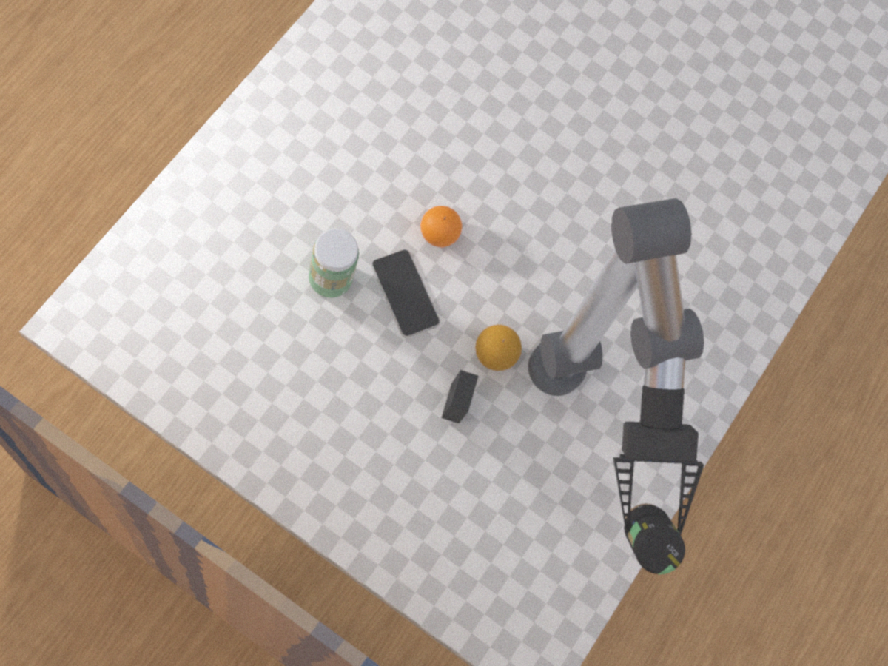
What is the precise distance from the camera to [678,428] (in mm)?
1799

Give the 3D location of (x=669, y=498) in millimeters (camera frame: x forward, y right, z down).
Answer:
(2128, 388, 285)

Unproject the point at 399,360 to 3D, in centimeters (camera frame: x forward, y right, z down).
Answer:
(212.2, -7.7, 4.6)

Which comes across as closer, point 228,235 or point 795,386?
point 228,235

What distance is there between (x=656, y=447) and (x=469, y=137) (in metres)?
0.754

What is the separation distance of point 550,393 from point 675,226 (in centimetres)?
58.8

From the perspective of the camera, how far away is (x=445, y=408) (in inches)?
81.73

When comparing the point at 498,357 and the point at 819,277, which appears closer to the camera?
the point at 498,357

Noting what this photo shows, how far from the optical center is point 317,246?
2004mm

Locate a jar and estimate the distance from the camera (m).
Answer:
(655,539), 1.765 m

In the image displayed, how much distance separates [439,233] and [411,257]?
0.073 m

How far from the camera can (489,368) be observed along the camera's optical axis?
6.935 ft

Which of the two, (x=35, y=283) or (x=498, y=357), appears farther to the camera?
(x=35, y=283)

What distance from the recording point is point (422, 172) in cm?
223.2

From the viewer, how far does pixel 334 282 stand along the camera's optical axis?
6.734ft

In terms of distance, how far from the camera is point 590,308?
6.059 ft

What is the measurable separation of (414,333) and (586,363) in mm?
307

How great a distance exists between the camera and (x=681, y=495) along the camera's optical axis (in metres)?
1.823
